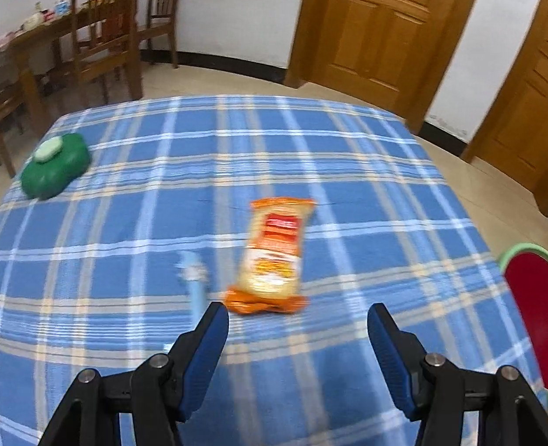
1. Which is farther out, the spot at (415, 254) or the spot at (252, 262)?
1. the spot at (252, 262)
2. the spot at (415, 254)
2. the spot at (415, 254)
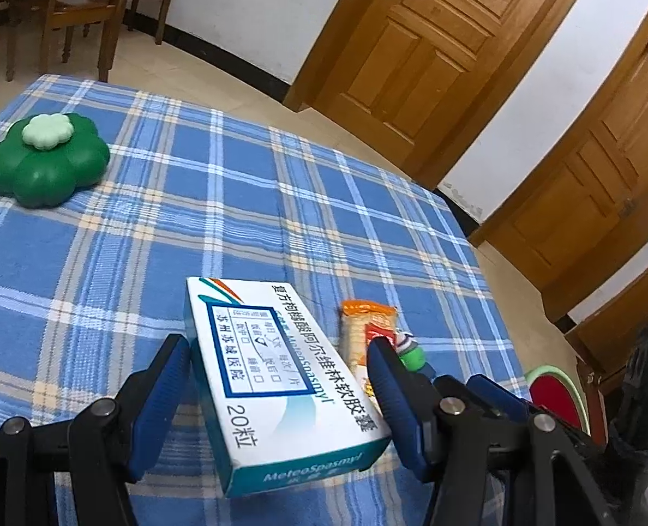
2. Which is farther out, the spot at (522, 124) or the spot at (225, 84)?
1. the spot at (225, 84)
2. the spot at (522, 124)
1. the spot at (225, 84)
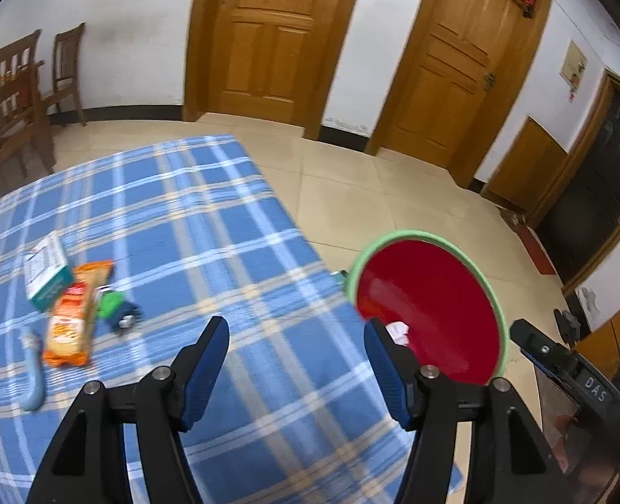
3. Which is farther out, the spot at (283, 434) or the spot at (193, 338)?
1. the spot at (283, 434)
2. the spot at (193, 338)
2. the spot at (193, 338)
